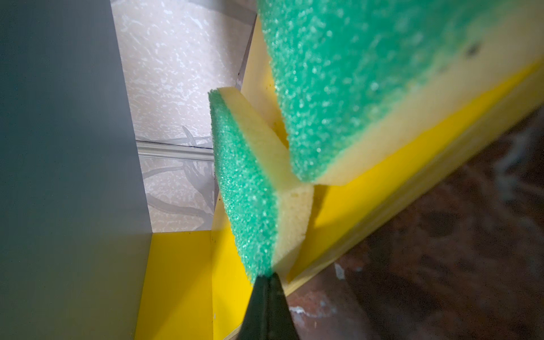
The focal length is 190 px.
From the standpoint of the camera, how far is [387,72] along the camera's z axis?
4.2 cm

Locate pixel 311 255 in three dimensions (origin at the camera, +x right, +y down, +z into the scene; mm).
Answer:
(21, 35, 85)

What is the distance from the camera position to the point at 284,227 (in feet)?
0.251

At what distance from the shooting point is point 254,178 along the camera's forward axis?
0.083 meters

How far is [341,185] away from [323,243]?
2.5cm

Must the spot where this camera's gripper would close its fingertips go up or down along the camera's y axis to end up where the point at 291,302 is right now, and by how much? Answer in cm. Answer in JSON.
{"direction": "down", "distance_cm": 2.7}

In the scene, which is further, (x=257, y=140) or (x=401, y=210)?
(x=257, y=140)

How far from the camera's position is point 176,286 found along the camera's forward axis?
355mm

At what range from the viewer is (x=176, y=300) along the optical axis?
0.342 metres

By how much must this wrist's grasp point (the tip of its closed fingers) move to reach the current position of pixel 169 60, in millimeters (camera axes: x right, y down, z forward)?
(-161, -227, 231)

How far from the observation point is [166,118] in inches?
17.80

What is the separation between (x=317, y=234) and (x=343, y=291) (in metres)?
0.026

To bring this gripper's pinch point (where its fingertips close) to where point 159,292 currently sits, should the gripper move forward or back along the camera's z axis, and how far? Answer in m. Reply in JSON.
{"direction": "forward", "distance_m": 0.246}

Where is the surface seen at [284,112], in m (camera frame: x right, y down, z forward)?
(0.008, -0.021, 0.074)

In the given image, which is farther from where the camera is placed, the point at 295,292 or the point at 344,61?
the point at 295,292

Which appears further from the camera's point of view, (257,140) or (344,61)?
(257,140)

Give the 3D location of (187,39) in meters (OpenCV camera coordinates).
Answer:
(-0.120, -0.191, 0.297)

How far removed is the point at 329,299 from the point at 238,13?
0.326 metres

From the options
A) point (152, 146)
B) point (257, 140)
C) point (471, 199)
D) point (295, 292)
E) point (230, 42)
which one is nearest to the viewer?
point (471, 199)

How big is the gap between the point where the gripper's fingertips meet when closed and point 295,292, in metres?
0.036

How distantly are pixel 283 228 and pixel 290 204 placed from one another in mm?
11

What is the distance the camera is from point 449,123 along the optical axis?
43mm

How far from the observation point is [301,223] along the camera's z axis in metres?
0.079

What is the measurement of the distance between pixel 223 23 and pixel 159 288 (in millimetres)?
425

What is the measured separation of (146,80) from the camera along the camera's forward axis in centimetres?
35.7

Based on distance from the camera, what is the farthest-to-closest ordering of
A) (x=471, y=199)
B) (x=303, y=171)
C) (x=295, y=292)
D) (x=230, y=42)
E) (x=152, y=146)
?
1. (x=152, y=146)
2. (x=230, y=42)
3. (x=295, y=292)
4. (x=303, y=171)
5. (x=471, y=199)
